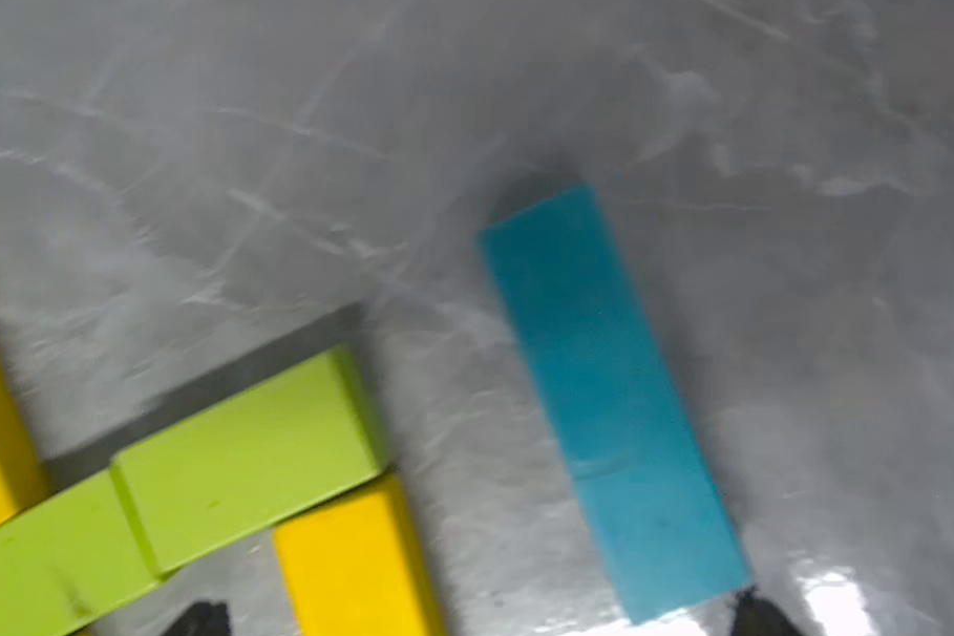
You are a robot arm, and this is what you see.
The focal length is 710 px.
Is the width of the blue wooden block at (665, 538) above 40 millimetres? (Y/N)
N
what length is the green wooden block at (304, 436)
62 millimetres
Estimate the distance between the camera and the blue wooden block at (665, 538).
156 millimetres
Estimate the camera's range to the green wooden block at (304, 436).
168 millimetres
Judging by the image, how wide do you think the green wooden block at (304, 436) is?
30 millimetres
